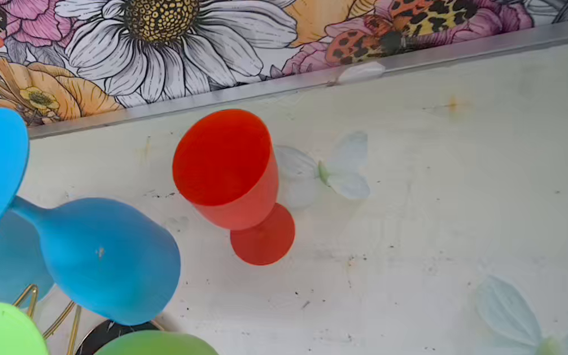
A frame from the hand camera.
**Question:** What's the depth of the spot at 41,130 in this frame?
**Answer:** 0.61 metres

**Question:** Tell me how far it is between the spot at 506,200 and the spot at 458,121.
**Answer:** 0.09 metres

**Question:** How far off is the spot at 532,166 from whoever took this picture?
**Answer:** 0.44 metres

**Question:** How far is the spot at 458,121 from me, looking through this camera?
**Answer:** 0.47 metres

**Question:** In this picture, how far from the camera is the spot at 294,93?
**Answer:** 0.53 metres

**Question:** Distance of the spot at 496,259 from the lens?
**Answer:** 0.41 metres

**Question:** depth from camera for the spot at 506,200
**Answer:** 0.43 metres

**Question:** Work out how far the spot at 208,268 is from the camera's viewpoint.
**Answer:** 0.44 metres

